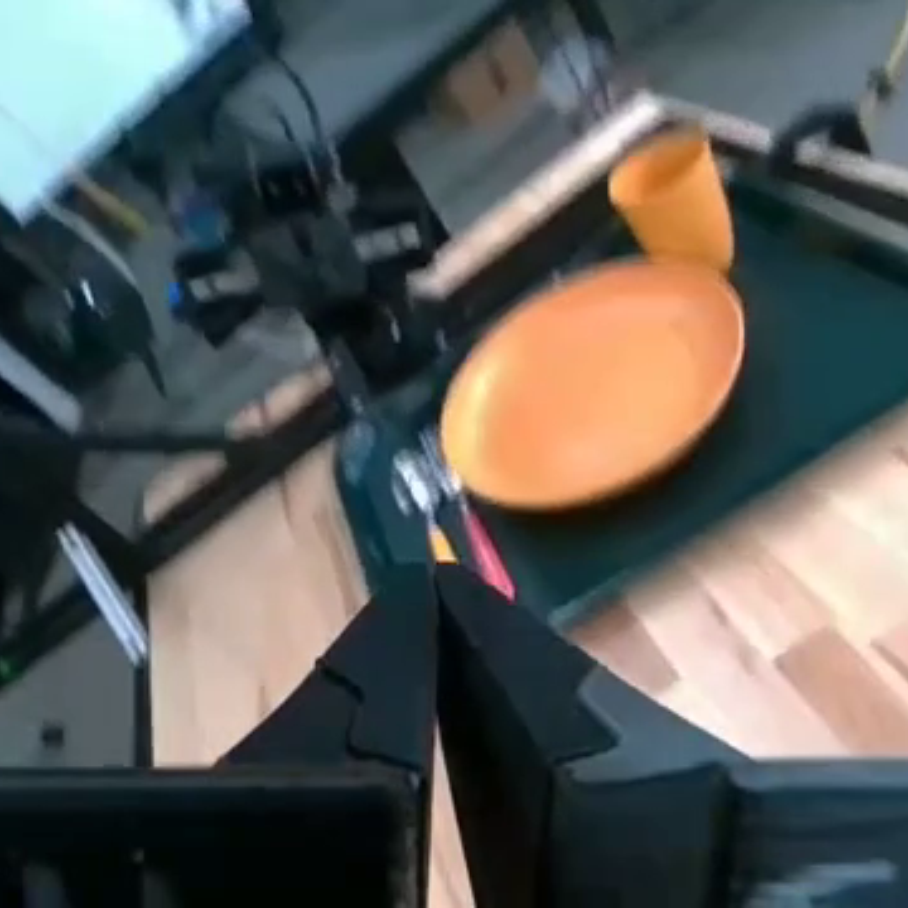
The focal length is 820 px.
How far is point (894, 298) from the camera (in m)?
0.54
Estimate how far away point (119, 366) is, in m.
3.77
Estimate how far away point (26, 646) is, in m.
0.92
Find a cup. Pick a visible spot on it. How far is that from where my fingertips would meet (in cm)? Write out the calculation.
Where the fingertips would meet: pixel (436, 596), depth ≈ 10.9 cm
Cup: pixel (667, 195), depth ≈ 60.7 cm
Forward = object depth - fingertip depth = 60.7 - 10.9 = 49.8 cm
Right of the fingertips ≈ 22.1 cm
Down from the fingertips ≈ -21.5 cm
Straight-line distance = √(forward² + right² + down²) = √(49.8² + 22.1² + (-21.5)²) = 58.6 cm
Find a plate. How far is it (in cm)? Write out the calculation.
Location: (593, 379)
Edge pixels: (448, 458), (743, 310)
Apparent span = √((743 - 448)² + (458 - 310)²) = 330 px
Physical span ≈ 24.4 cm
Distance from the camera = focal length · physical span / apparent span = 820 · 24.4 / 330 = 60.6 cm
